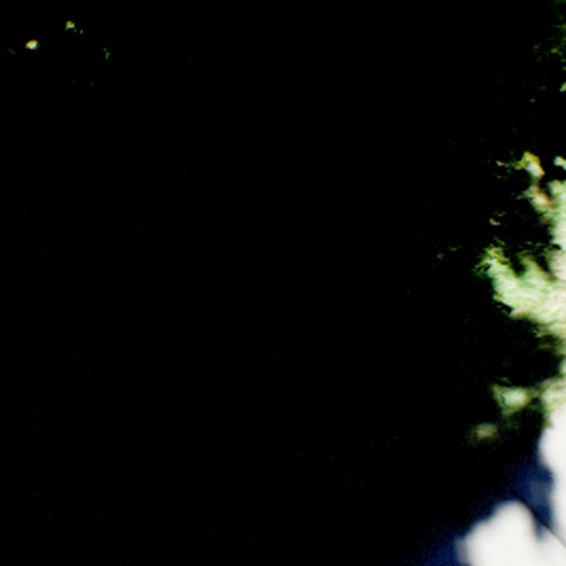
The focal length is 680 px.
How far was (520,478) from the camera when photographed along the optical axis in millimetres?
4376

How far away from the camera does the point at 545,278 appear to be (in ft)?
17.3

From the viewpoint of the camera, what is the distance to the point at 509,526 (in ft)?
13.8

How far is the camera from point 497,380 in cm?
477

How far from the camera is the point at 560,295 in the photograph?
523cm

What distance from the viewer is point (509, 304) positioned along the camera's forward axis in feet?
16.8

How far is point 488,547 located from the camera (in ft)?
13.6

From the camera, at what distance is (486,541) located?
13.6ft

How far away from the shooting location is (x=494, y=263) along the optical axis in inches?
209
